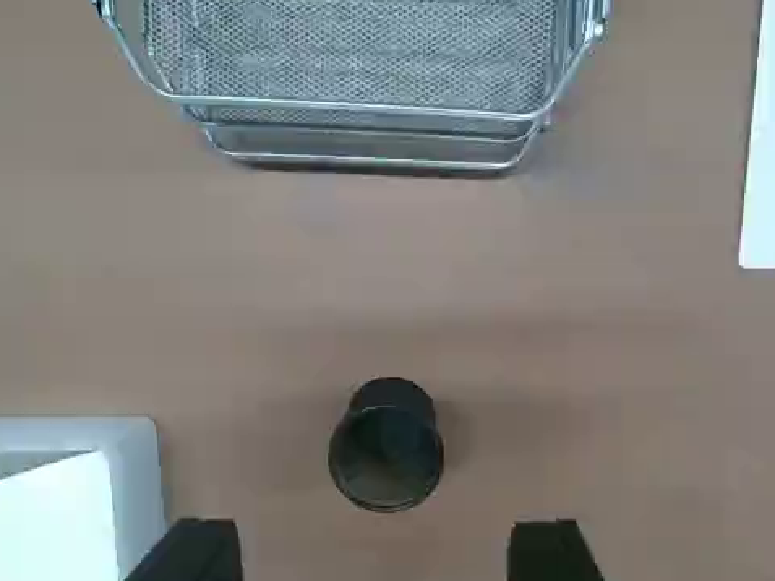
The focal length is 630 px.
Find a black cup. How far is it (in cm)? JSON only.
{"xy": [385, 445], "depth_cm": 57.2}
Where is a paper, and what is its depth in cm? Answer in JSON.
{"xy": [17, 542], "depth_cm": 60.3}
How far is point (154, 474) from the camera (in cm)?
57.6
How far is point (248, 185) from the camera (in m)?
0.541
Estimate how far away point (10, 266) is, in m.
0.554
